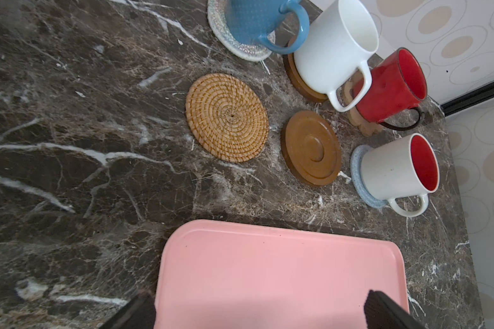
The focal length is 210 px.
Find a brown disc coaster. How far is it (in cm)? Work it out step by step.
Pixel: (310, 142)
Opposite edges: (296, 113), (326, 184)
Size in the image = sqrt((326 - 296)^2 + (184 - 113)^2) = 77 px
Physical size: about 10.6 cm
Distance = focal length * physical size / size in the image = 210 * 10.6 / 77 = 28.9 cm
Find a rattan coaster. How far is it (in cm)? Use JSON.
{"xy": [227, 119], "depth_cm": 25.7}
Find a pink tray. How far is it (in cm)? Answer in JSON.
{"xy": [261, 291], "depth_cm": 23.7}
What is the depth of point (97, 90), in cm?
19.9
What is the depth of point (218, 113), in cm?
25.3
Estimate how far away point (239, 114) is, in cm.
26.7
